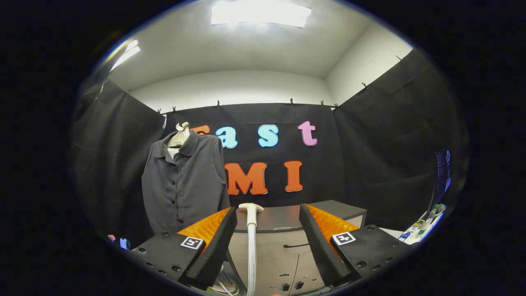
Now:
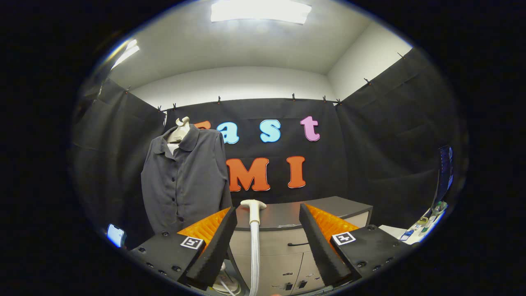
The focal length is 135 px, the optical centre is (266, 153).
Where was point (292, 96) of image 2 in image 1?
[290, 101]
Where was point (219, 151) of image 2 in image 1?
[218, 157]
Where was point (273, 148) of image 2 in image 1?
[270, 153]
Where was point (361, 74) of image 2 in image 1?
[358, 78]
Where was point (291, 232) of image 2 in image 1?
[287, 234]
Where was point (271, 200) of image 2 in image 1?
[268, 203]
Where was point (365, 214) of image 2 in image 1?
[360, 217]
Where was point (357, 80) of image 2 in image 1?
[355, 84]
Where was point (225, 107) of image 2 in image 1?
[224, 112]
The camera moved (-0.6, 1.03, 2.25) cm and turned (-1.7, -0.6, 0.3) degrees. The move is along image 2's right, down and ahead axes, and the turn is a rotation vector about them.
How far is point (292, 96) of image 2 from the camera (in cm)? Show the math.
Match in image 1: (290, 101)
Lens distortion: too large to triangulate
Depth by eye ≈ 148.5 cm
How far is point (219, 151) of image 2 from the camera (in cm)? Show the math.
Match in image 1: (218, 157)
Lens distortion: small
Without the rotation = (218, 157) rotated by (1.7, 0.6, -0.3) degrees = (220, 153)
Shift in y = 153 - 151 = 2 px, too small to triangulate
Depth by eye ≈ 55.3 cm
